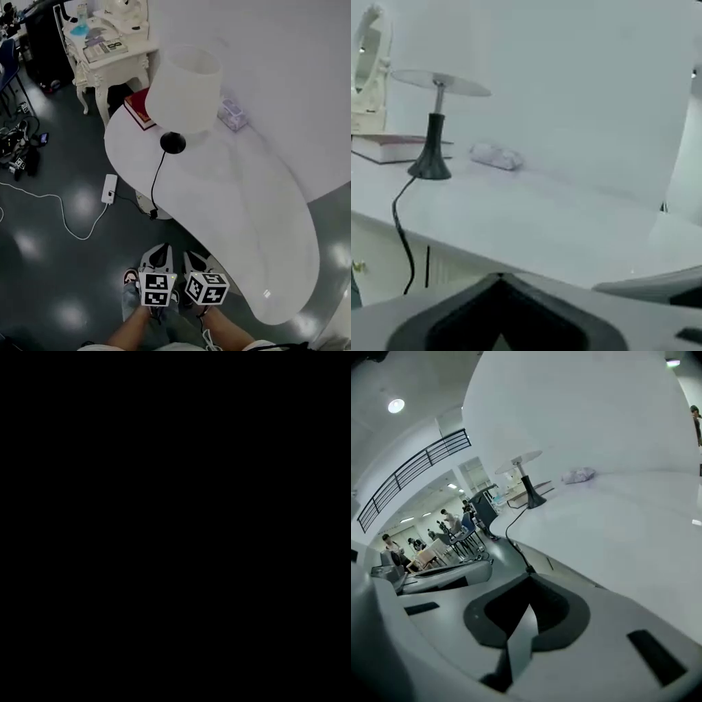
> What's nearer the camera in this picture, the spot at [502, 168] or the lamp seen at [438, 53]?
the spot at [502, 168]
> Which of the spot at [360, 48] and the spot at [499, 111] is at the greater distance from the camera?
the spot at [360, 48]
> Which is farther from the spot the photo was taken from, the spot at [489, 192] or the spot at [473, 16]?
the spot at [473, 16]
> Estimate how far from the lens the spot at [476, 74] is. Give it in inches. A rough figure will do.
~29 inches
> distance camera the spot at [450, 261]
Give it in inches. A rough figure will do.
~13 inches
